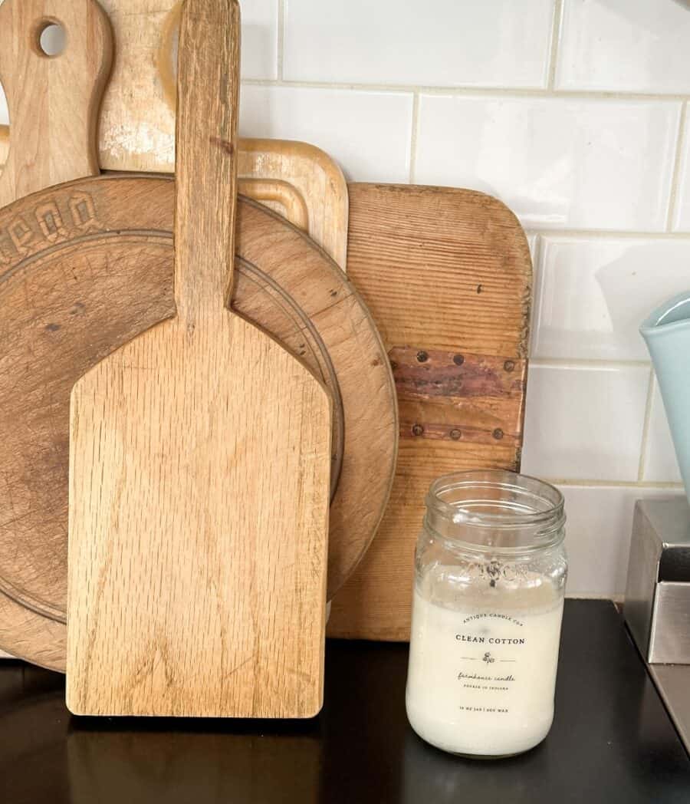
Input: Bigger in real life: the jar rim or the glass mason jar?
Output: The glass mason jar is bigger.
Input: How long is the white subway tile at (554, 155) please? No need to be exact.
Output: Approximately 14 cm.
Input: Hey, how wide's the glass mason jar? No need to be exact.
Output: 7 cm
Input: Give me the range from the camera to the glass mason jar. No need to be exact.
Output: It's roughly 69 cm from the lens.
